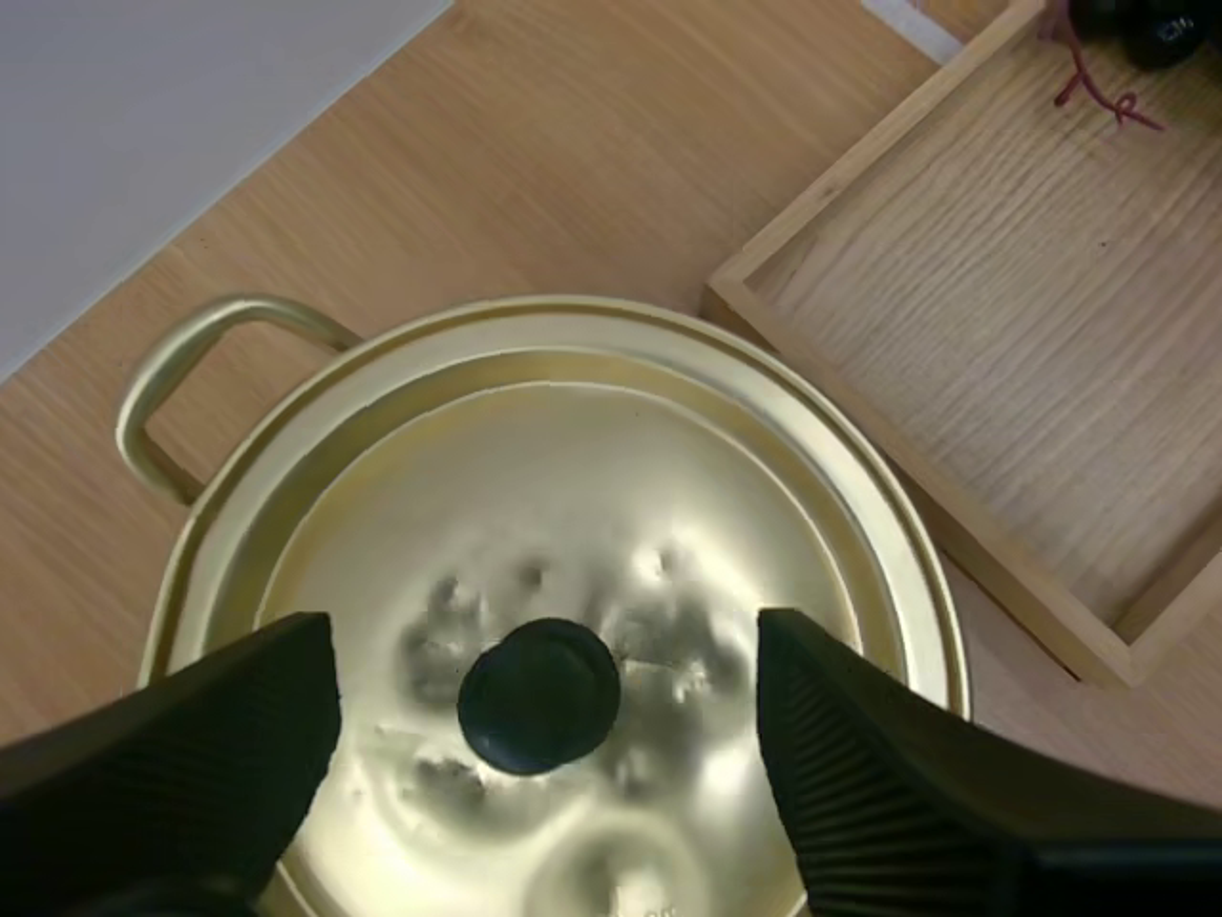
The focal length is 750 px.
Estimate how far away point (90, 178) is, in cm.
26.4
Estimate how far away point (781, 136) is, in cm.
25.5
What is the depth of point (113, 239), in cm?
25.9
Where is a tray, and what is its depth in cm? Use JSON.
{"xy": [993, 363], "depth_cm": 22.8}
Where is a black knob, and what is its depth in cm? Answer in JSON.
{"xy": [537, 692], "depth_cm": 13.0}
